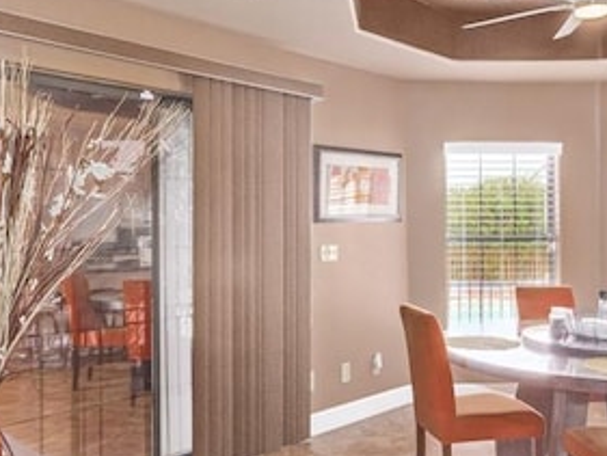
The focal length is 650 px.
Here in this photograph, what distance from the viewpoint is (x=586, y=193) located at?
4971 mm

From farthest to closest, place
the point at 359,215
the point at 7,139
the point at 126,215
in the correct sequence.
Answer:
1. the point at 359,215
2. the point at 126,215
3. the point at 7,139

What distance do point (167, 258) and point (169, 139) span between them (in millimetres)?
666

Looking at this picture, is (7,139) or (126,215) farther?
(126,215)

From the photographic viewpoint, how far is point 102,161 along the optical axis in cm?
148

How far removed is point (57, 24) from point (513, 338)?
376 centimetres

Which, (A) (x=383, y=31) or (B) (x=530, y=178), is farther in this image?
(B) (x=530, y=178)

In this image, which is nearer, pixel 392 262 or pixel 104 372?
pixel 104 372

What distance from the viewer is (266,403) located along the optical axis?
397 cm

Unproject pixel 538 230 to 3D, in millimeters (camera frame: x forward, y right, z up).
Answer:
(5028, 1884, -16)

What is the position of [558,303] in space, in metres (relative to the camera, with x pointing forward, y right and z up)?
(4.18, 1.70, -0.50)

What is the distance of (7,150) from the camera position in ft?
4.46

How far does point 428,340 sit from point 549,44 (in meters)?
2.56

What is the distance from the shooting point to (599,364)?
272 centimetres

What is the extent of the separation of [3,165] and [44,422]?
2.36 meters

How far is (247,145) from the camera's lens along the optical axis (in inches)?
152

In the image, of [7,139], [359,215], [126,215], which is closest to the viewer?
[7,139]

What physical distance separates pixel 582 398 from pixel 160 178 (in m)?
2.43

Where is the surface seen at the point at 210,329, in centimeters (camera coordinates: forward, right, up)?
(370, -51, -57)

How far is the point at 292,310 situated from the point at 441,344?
1.32 metres

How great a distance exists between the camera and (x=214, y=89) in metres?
3.69

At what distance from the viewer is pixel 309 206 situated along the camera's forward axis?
13.8 feet

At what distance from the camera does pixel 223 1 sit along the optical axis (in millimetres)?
3286
